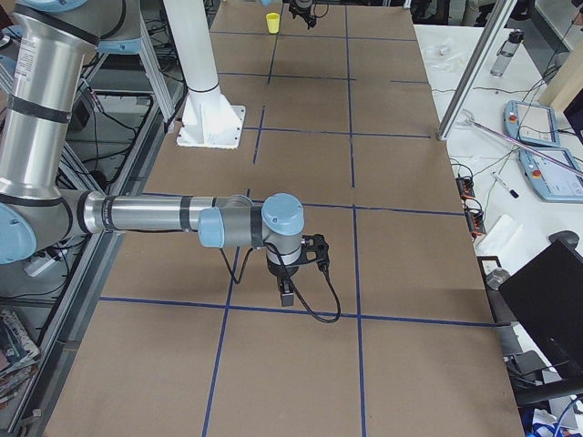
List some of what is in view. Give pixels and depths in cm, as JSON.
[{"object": "yellow plastic cup", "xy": [273, 18], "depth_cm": 192.4}, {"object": "long metal grabber stick", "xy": [467, 117], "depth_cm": 168.9}, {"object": "black monitor", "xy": [545, 294], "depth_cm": 82.6}, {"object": "aluminium frame post", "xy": [496, 29], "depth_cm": 104.6}, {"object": "stack of magazines", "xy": [20, 354], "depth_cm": 152.6}, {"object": "clear water bottle", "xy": [508, 47], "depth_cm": 180.8}]
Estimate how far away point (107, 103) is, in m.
2.742
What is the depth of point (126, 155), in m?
2.385
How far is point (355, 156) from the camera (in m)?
1.393
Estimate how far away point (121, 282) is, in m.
1.066
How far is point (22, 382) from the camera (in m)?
1.534
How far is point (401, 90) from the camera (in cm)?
163.9
